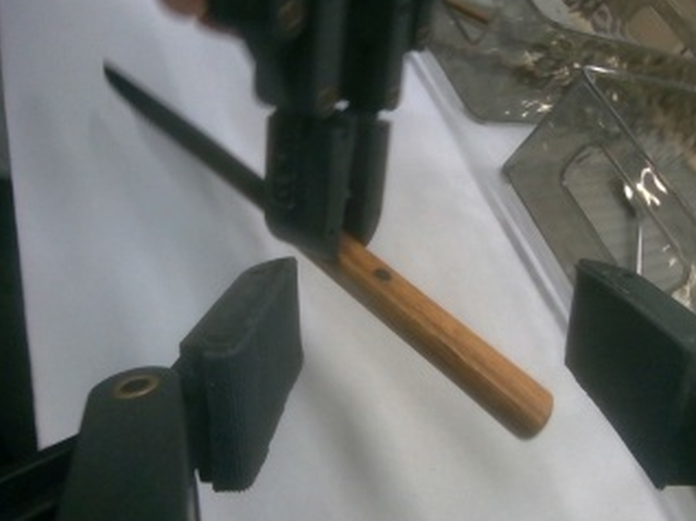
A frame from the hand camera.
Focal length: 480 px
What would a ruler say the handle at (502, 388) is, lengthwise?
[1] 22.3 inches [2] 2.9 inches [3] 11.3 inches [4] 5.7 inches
[2] 2.9 inches
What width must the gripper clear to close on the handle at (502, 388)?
0.5 inches
